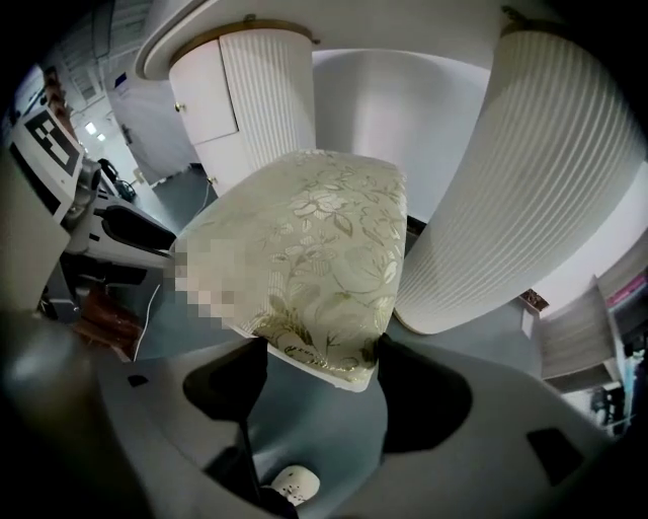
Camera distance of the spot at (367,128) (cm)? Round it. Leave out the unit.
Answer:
50
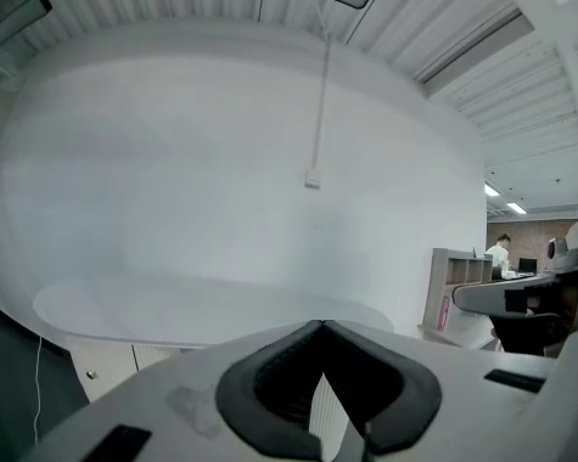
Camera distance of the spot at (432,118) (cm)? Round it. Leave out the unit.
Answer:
116
